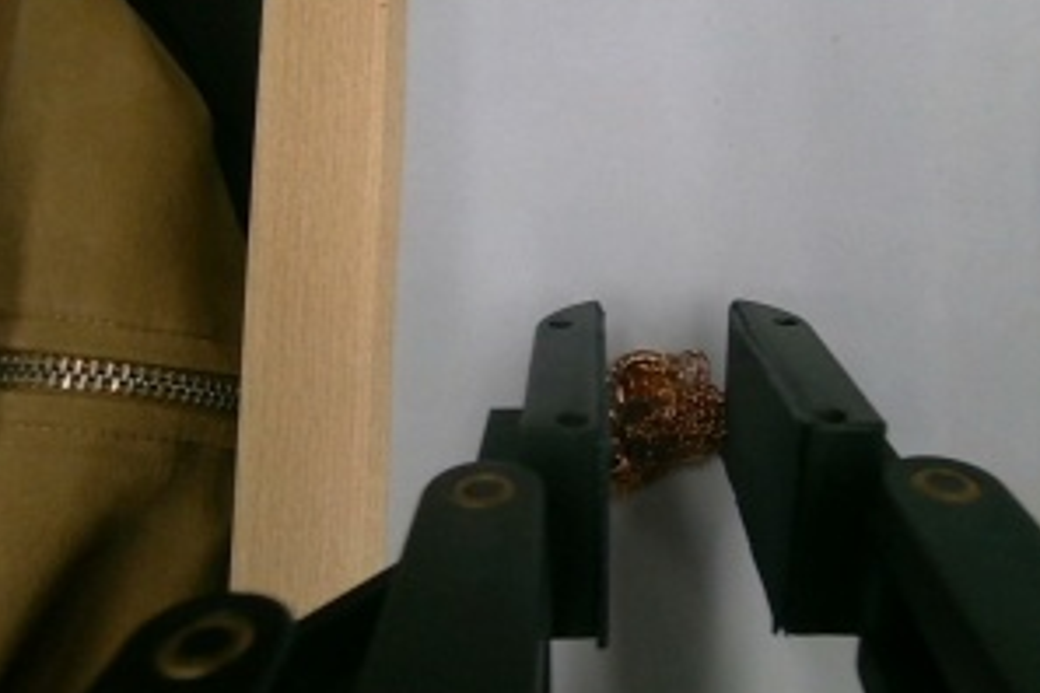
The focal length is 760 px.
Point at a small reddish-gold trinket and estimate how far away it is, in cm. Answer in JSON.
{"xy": [667, 414], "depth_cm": 10.1}
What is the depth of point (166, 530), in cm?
16.0
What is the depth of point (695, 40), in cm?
11.6
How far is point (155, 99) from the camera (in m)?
0.174
